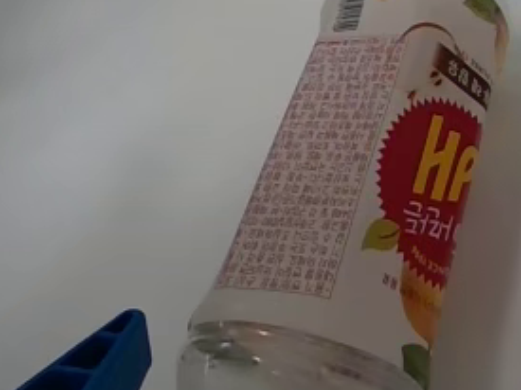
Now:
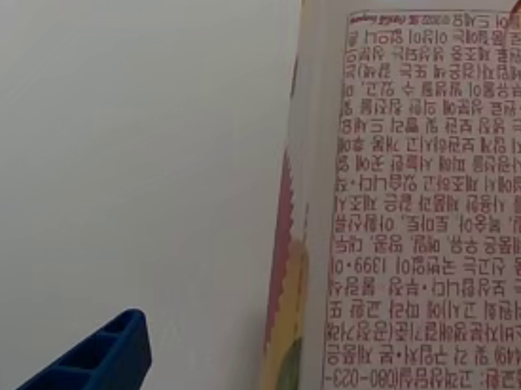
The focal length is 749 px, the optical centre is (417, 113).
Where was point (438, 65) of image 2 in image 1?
[351, 65]
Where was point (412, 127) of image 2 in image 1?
[326, 97]
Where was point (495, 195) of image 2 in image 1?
[359, 131]
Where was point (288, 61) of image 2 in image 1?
hidden
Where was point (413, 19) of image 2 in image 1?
[345, 42]
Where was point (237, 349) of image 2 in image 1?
hidden
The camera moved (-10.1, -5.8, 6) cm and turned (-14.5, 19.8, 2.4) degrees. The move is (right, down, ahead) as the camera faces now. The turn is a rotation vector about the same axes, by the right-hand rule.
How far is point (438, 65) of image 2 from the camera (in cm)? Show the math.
Match in image 1: (351, 65)
Lens distortion: small
Corrected for the turn = (351, 65) rotated by (14.5, -19.8, -2.4) degrees = (51, -141)
Disparity in x = 51 - 438 = -387 px
Pixels from centre = 51 - 417 = -366 px
Depth = (focal length × move right - pixels from centre × move ahead) / disparity = (749 × (-10.1) - (-366) × 6) / (-387) = (-7564.9 - (-2196)) / (-387) = -5368.9 / (-387) = 13.9 cm
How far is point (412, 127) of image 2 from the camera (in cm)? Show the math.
Match in image 1: (326, 97)
Lens distortion: small
Corrected for the turn = (326, 97) rotated by (14.5, -19.8, -2.4) degrees = (23, -103)
Disparity in x = 23 - 412 = -389 px
Pixels from centre = 23 - 417 = -394 px
Depth = (focal length × move right - pixels from centre × move ahead) / disparity = (749 × (-10.1) - (-394) × 6) / (-389) = (-7564.9 - (-2364)) / (-389) = -5200.9 / (-389) = 13.4 cm
